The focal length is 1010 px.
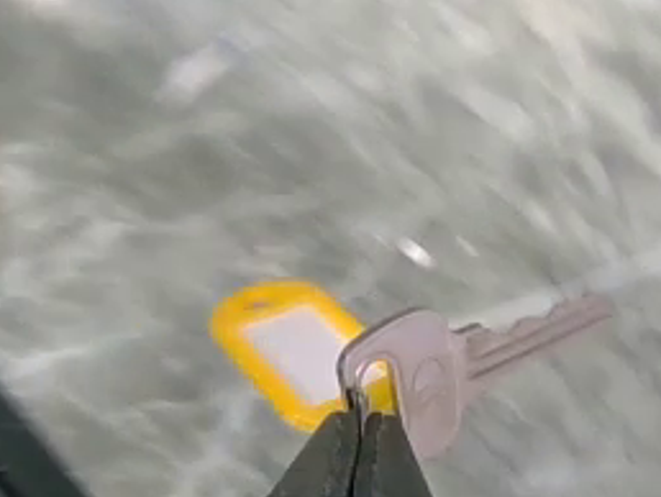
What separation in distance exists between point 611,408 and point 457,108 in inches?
3.93

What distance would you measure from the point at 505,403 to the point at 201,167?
0.388 ft

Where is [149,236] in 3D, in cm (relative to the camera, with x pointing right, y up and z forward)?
(-5.6, 0.3, 32.2)

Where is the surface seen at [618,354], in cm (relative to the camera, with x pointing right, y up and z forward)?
(8.5, -3.1, 29.2)

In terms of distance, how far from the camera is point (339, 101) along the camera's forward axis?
0.307m

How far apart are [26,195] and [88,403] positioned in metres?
0.069

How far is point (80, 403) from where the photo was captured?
1.081 feet

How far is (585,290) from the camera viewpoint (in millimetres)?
293

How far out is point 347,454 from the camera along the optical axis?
0.408ft

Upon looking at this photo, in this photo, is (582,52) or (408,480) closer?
(408,480)

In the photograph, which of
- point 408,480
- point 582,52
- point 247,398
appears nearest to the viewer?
point 408,480

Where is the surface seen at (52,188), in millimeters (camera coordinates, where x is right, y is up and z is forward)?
(-88, 19, 328)

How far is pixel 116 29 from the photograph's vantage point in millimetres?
321

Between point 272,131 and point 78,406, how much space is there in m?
0.109

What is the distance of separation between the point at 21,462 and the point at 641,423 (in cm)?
20.1

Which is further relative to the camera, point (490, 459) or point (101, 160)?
point (101, 160)

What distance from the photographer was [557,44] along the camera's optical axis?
0.960 ft

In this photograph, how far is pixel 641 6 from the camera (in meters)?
0.287

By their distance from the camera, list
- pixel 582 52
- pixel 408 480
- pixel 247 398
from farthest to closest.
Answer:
pixel 247 398 → pixel 582 52 → pixel 408 480

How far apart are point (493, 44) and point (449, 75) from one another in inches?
0.61

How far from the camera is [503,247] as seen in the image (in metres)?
0.298

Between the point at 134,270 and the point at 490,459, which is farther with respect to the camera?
the point at 134,270

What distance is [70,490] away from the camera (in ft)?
1.095
